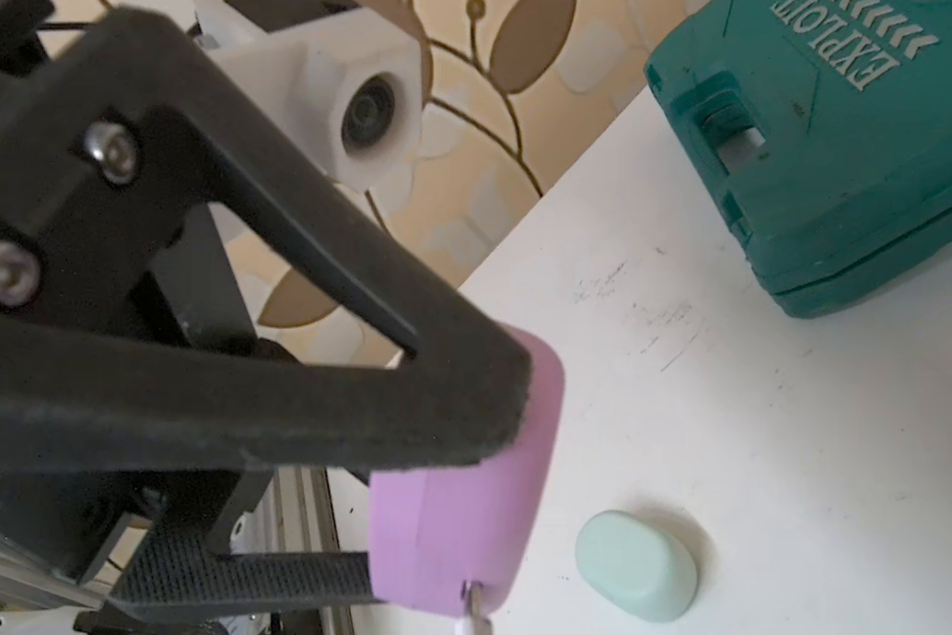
Question: Please check if the mint earbud case seen at 637,563's width goes beyond 1.9 cm. True or false?
Answer: True.

Question: I need to know which of the mint earbud case seen at 637,563 and the closed lilac earbud case seen at 456,517 is farther from the camera.
Answer: The mint earbud case.

